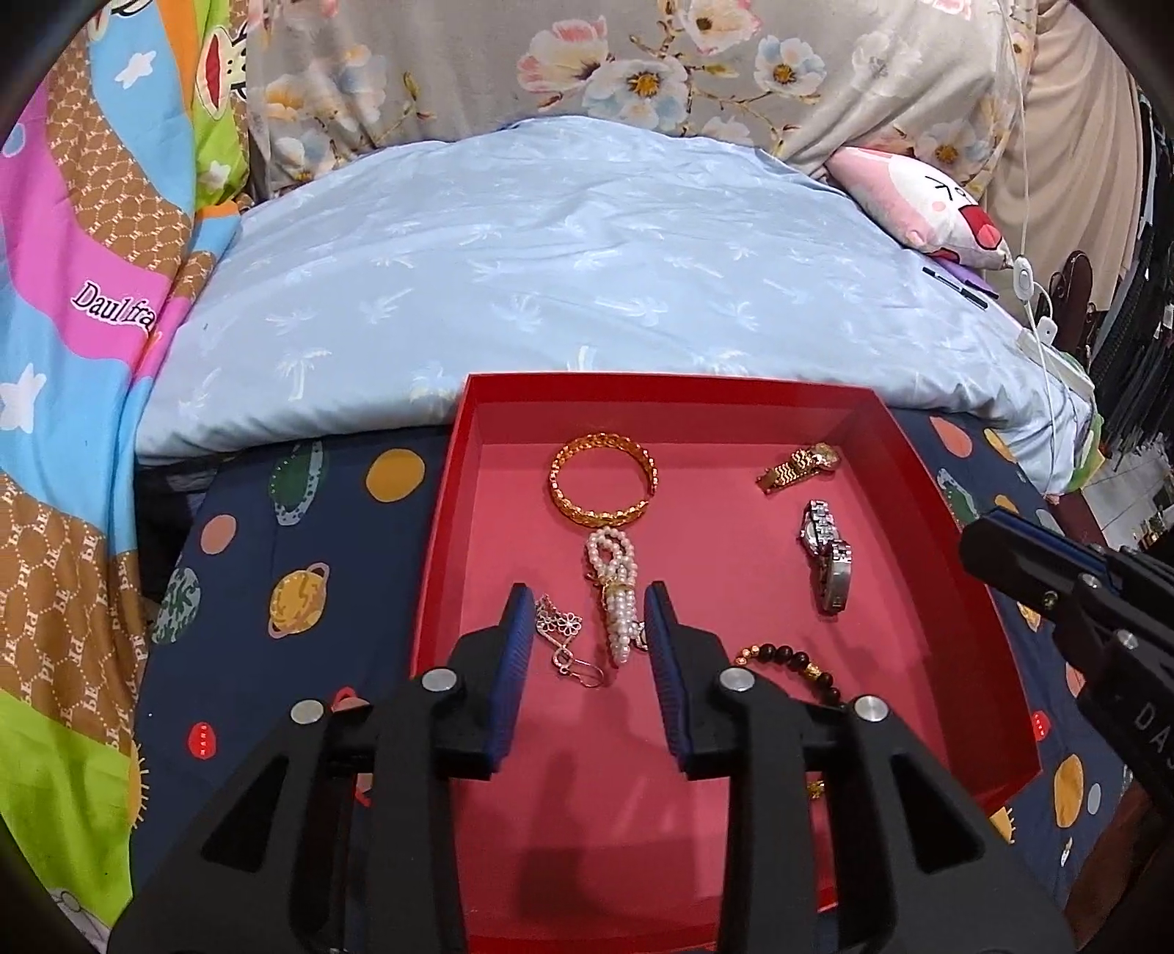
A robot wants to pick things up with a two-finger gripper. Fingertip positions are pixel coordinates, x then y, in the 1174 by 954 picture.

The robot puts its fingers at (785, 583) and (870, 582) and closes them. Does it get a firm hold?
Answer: Yes

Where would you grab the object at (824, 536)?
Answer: [[776, 550], [870, 564]]

